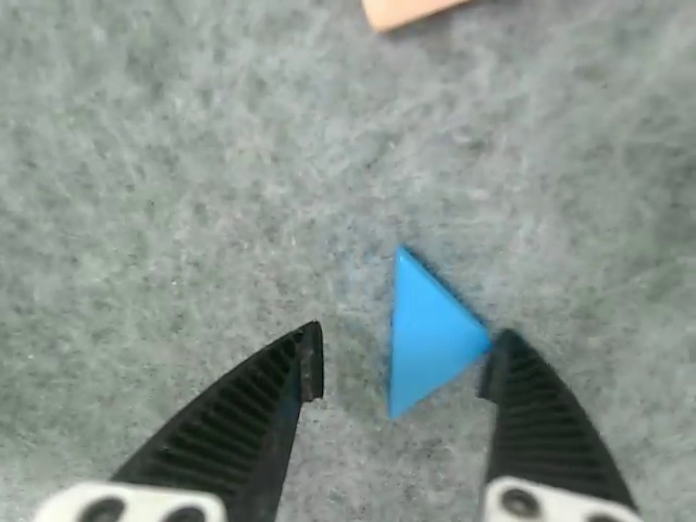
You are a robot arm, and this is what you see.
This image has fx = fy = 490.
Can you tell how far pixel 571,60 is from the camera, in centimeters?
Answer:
9.7 cm.
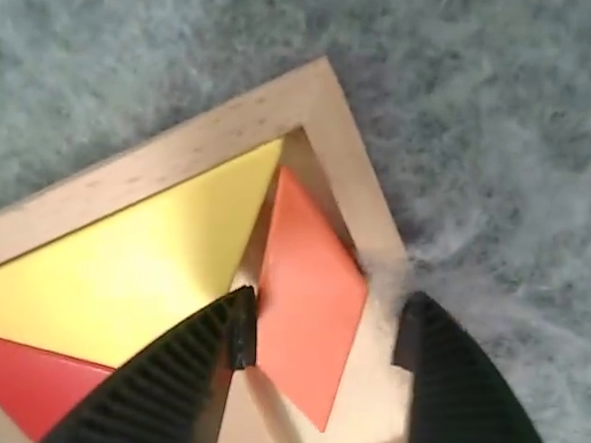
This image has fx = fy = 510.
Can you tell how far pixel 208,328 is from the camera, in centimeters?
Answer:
10.9 cm.
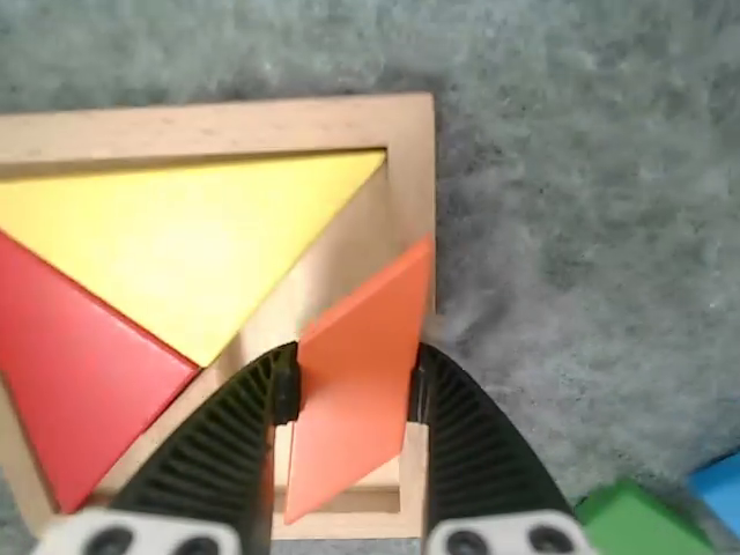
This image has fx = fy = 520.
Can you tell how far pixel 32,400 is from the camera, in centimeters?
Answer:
13.6 cm.
